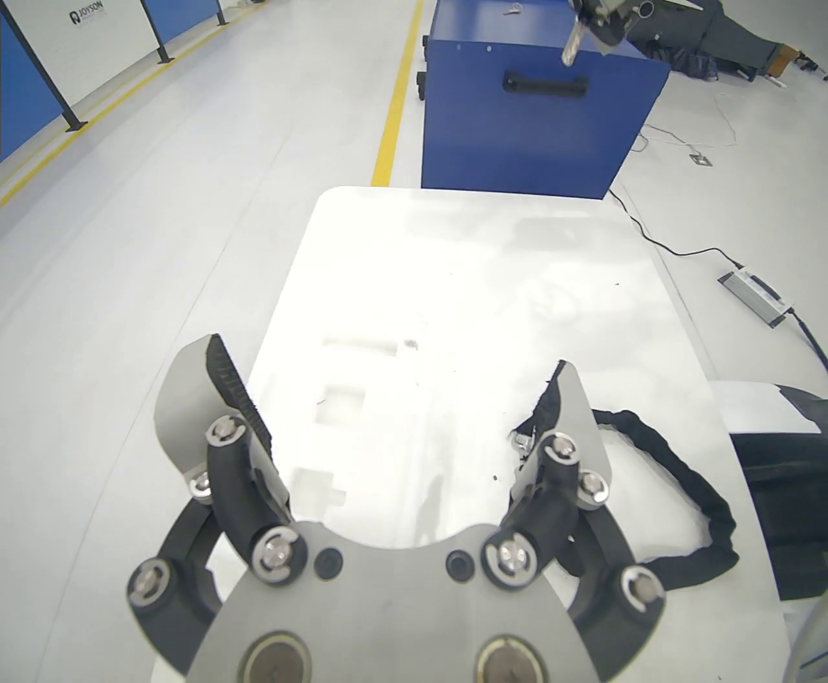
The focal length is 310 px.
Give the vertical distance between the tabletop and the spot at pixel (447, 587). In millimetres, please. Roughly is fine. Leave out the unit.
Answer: 282
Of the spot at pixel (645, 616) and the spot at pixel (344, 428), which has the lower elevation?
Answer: spot at pixel (344, 428)
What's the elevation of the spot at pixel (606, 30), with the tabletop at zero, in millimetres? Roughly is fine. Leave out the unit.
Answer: 306
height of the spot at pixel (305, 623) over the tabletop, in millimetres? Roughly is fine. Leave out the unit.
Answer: 284
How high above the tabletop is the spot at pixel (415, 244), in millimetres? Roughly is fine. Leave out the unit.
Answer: 0
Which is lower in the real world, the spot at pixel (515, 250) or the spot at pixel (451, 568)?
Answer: spot at pixel (515, 250)
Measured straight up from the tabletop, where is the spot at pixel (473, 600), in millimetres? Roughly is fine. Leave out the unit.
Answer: 282
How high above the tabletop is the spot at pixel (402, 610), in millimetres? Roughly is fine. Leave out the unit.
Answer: 283
